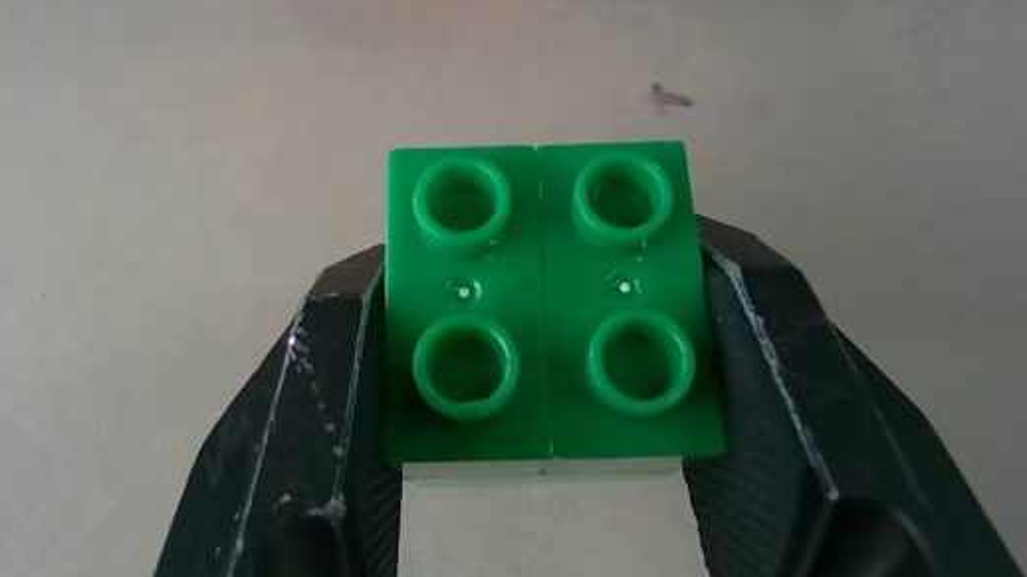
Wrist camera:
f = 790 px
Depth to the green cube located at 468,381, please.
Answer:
Roughly 3 inches.
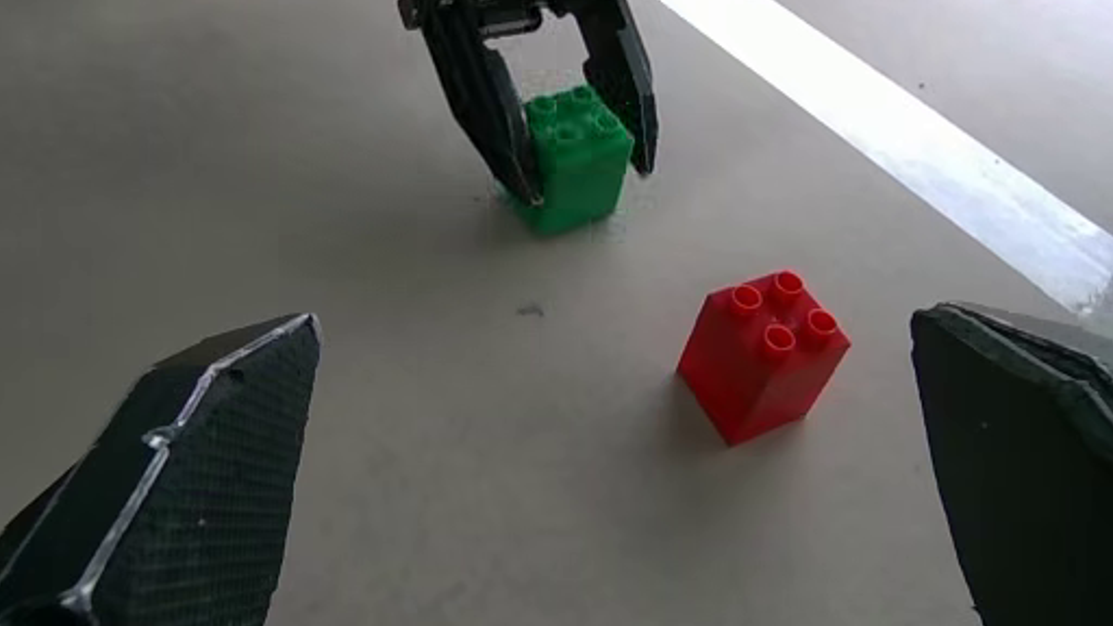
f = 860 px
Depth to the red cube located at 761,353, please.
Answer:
Roughly 9 inches.
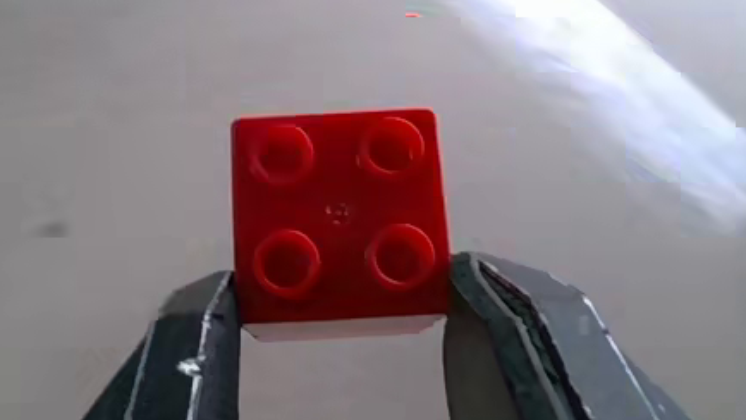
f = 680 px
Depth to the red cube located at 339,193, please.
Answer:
Roughly 4 inches.
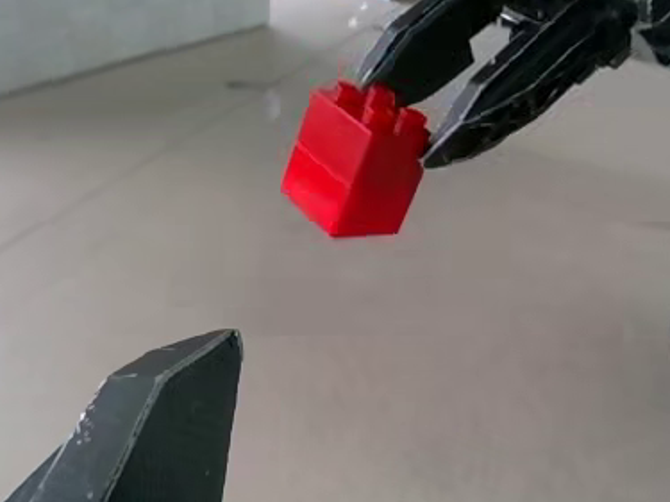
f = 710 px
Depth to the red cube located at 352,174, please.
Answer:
Roughly 9 inches.
